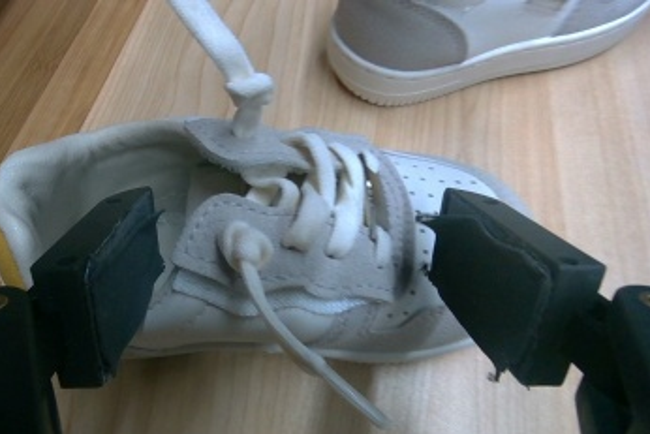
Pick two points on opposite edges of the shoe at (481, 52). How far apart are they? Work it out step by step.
Actual span ~ 12.7 cm
Opposite edges: (327, 52), (596, 52)
Apparent span = 596 - 327 = 269 px
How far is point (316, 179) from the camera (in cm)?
10.7
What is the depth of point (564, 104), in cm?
18.6
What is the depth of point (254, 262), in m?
0.099
